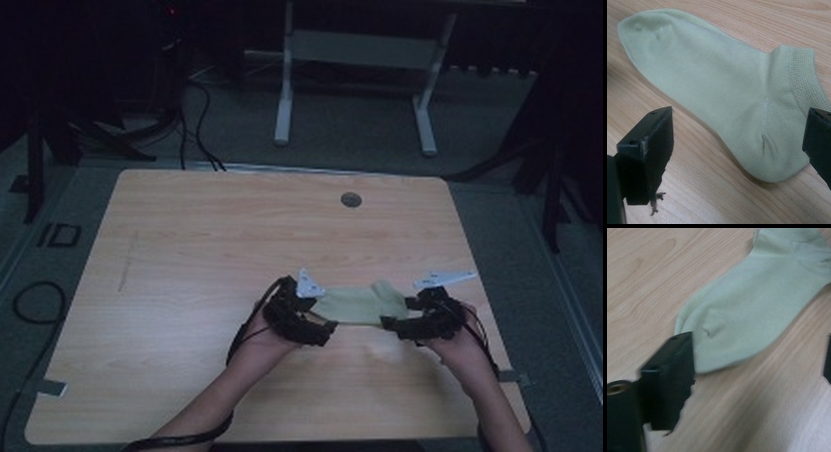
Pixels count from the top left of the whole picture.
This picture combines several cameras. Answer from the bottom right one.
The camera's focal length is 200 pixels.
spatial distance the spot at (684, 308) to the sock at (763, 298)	7.1 cm
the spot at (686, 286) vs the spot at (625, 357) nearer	the spot at (625, 357)
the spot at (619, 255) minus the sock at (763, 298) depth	3.1 cm
